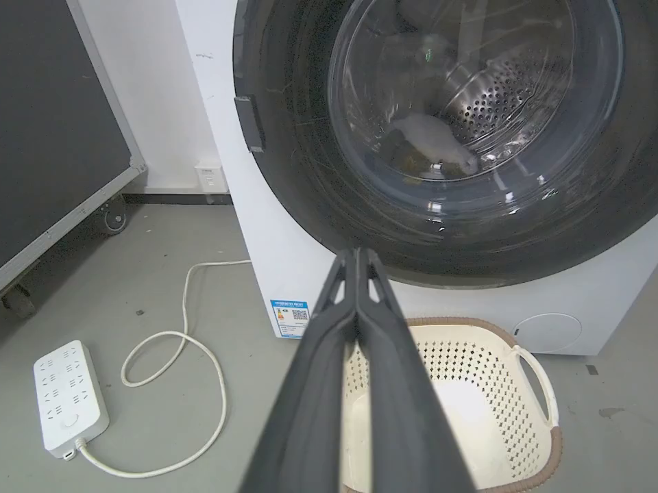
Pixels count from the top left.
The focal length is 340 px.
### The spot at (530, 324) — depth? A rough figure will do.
21 in

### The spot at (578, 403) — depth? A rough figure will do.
21 in

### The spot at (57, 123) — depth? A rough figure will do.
34 in

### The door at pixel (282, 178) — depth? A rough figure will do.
16 in

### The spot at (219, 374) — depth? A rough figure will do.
27 in

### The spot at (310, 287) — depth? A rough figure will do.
23 in

